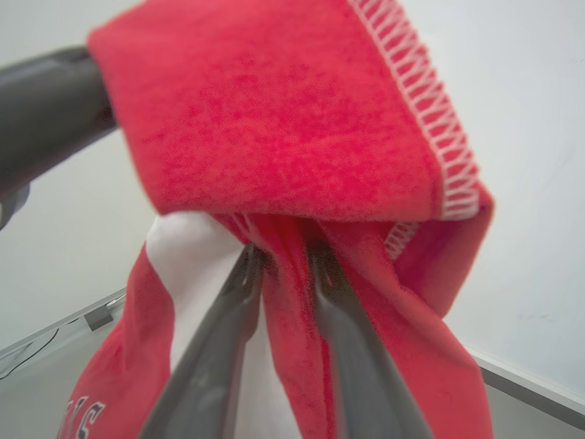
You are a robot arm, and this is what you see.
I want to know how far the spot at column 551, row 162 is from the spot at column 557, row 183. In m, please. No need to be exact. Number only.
0.03
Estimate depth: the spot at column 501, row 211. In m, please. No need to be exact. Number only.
0.47
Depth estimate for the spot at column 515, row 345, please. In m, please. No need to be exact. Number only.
0.52
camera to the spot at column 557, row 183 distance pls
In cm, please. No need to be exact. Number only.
41
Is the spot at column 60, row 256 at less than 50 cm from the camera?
No
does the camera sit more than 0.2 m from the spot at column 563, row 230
Yes
